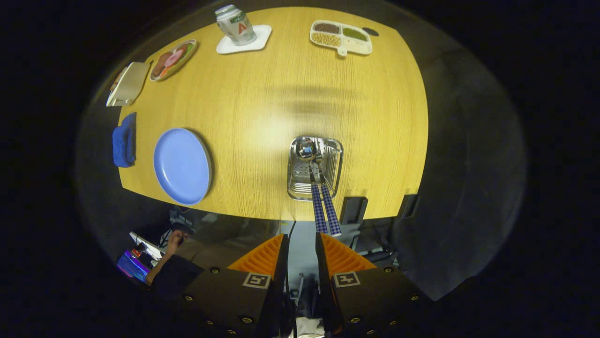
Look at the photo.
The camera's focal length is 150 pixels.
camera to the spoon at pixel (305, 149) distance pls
Maybe 10.9 inches.

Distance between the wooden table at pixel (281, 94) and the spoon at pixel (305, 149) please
Around 5.5 inches, point to point.

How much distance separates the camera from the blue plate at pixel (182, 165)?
Somewhere near 11.7 inches.

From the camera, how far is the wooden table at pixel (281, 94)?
10.3 inches, roughly.

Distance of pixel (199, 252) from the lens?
It's 12.5 inches away.

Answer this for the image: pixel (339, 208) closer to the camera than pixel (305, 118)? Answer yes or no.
No

